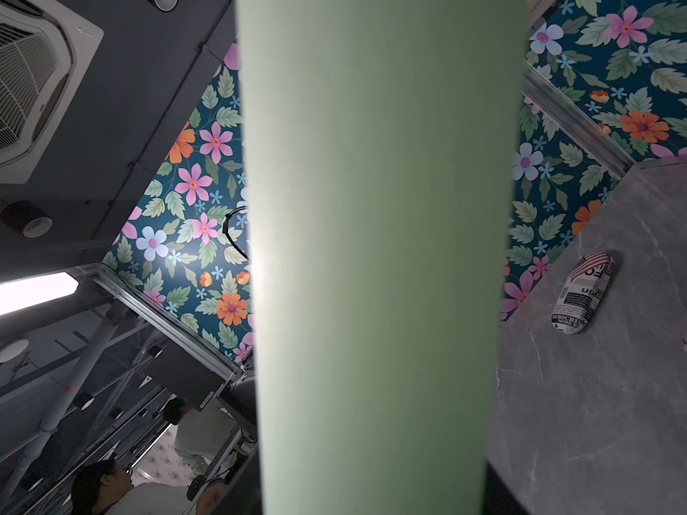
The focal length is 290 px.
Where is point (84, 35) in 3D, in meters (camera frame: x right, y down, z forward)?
(-1.341, -1.072, 1.537)

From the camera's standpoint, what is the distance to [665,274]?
431 mm

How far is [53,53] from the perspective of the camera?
1.488 m

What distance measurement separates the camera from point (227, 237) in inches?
30.67

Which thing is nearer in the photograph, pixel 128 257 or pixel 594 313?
pixel 594 313

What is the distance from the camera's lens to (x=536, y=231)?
0.730m

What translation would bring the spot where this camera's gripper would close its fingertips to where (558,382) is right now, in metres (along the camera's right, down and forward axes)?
(0.365, 0.152, 0.386)

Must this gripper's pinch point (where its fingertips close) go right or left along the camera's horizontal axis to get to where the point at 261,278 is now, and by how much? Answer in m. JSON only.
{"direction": "left", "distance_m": 0.021}

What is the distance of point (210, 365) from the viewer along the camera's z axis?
0.835 m

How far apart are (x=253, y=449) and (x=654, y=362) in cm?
54.2

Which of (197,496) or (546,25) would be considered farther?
(197,496)

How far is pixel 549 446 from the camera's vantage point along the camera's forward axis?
1.426 ft

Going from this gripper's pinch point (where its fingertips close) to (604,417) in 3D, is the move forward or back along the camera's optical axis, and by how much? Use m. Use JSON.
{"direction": "forward", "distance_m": 0.295}

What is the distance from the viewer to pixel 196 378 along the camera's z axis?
979mm

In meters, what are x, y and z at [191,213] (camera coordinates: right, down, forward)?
(-0.410, -0.114, 0.802)

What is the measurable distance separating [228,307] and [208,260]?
135mm

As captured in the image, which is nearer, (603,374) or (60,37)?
(603,374)

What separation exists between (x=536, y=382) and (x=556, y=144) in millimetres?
537

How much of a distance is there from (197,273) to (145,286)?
6.10 inches

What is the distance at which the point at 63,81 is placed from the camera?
1.593 meters

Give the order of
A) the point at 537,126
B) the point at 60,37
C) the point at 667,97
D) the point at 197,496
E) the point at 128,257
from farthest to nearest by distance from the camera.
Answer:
the point at 60,37, the point at 197,496, the point at 128,257, the point at 537,126, the point at 667,97

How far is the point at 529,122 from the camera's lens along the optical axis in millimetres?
687

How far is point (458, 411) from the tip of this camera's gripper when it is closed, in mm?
51

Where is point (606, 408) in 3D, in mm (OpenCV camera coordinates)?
(373, 201, 395)

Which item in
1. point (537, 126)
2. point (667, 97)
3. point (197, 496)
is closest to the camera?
point (667, 97)

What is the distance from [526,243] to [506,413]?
15.98 inches

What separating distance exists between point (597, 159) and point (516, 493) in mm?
710
